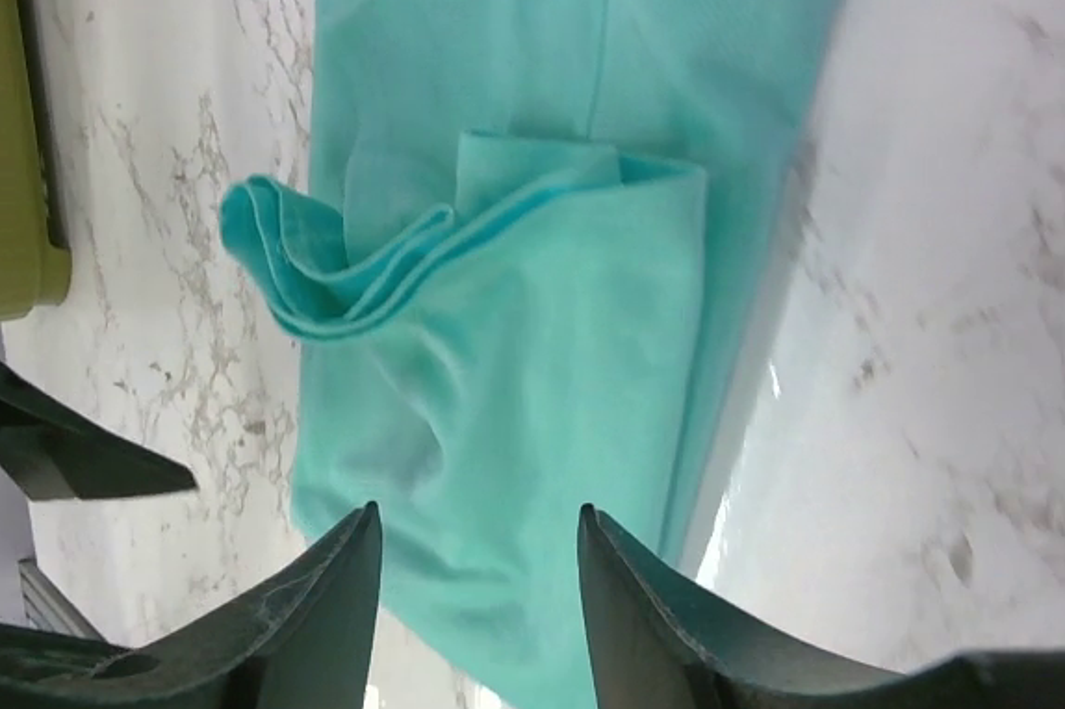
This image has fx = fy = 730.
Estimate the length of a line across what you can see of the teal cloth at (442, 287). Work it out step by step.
Physical span: about 18.1 cm
Edge pixels: (222, 223), (728, 372)
Span in the image = sqrt((728 - 222)^2 + (372 - 223)^2) = 527 px
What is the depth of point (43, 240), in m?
0.550
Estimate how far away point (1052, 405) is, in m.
0.175
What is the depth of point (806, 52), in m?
0.194
